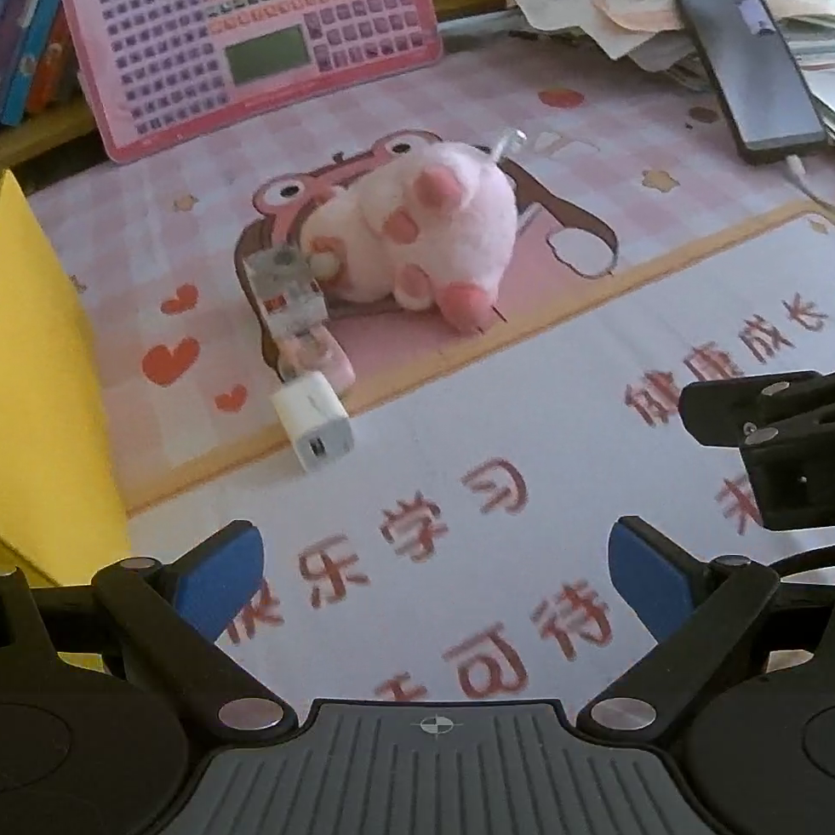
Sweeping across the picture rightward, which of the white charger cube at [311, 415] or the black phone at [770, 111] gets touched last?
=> the black phone
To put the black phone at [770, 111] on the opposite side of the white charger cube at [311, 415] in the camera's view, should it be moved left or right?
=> left
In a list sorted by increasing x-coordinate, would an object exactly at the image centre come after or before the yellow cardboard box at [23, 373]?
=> after
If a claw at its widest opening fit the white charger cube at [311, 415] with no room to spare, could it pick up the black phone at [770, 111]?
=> no
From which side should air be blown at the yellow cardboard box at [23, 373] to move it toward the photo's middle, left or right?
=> left
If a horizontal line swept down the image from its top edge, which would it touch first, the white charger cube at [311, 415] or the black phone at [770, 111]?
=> the black phone
